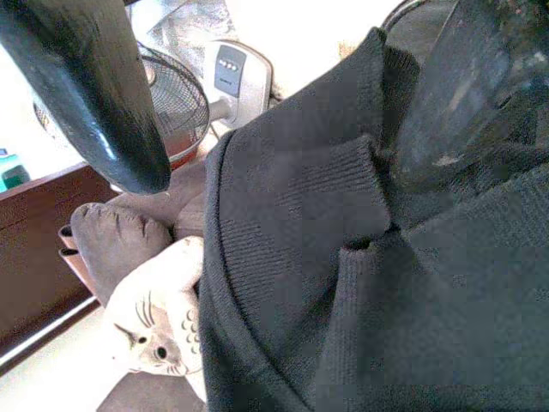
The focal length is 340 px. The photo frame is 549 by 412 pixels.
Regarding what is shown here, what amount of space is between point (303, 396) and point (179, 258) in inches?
19.20

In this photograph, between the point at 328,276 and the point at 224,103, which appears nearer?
the point at 328,276

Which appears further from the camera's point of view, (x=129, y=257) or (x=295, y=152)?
(x=129, y=257)

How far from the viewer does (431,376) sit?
0.095 meters

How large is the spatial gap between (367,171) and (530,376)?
6.6cm

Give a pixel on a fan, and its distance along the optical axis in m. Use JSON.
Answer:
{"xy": [176, 106], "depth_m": 0.651}

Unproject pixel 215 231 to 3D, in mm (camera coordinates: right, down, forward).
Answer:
(-19, 6, 109)

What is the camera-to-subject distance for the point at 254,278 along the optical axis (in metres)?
0.104

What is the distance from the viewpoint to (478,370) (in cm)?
9.1

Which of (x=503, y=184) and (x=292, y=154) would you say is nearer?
(x=503, y=184)

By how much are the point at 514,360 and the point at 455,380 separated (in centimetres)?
1.6

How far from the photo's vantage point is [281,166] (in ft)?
0.352

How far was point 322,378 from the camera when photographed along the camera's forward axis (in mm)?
102

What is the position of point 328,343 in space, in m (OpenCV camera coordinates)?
(0.016, 0.039, 0.100)

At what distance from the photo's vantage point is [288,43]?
2.261ft

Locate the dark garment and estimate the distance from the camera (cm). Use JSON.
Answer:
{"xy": [343, 258], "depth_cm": 9.7}

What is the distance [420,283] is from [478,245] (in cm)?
2.0

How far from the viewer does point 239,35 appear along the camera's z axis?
0.749 metres

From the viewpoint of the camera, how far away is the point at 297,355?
4.11 inches
